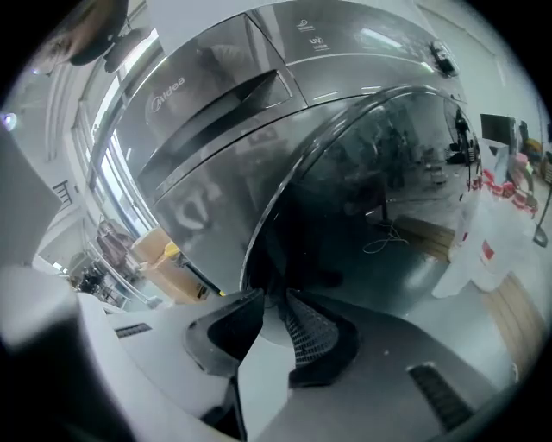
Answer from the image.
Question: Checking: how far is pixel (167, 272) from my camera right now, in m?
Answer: Pixel (167, 272) sits about 0.724 m away.

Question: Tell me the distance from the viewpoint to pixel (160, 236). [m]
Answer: Around 0.898 m.

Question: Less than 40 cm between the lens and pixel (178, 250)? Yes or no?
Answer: No

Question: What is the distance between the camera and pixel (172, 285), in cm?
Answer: Depth: 74.7 cm.

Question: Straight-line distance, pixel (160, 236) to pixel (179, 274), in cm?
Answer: Roughly 40.1 cm.

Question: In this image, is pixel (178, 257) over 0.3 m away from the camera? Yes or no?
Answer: Yes

